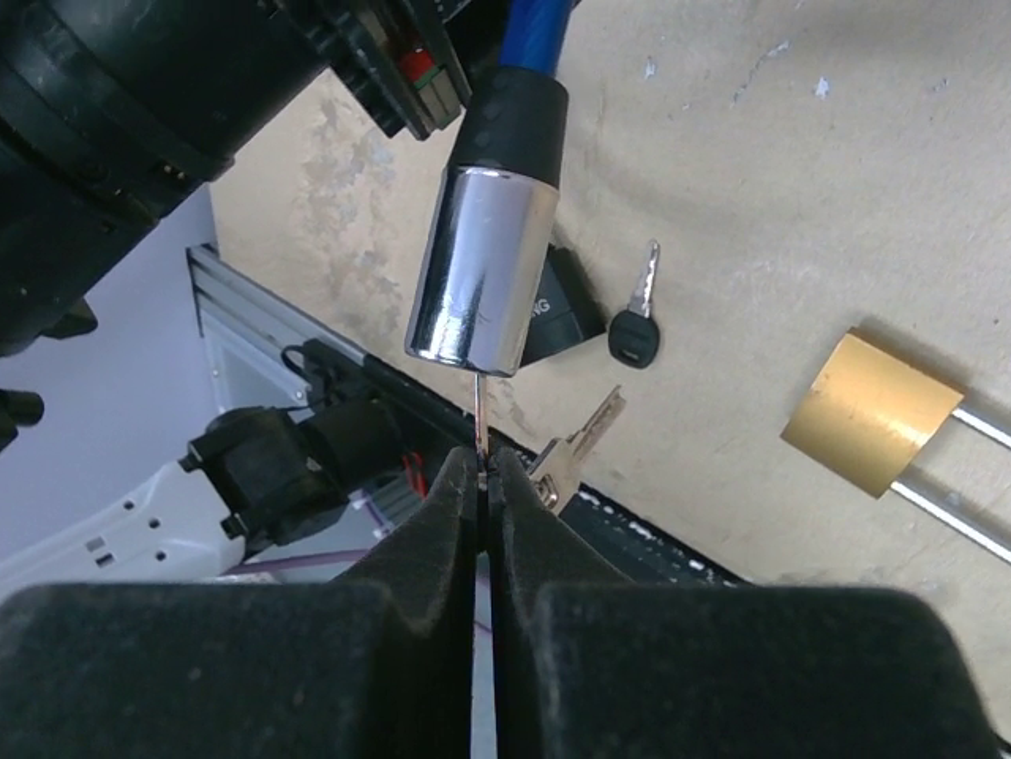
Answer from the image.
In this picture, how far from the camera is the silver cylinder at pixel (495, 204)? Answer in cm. Depth: 13.8 cm.
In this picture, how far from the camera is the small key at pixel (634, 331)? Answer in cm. Depth: 33.5 cm.
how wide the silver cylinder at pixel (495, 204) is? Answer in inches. It's about 1.0 in across.
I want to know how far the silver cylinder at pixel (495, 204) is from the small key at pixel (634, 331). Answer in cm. Somewhere around 20.9 cm.
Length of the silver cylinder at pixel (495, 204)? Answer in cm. I'd guess 4.1 cm.
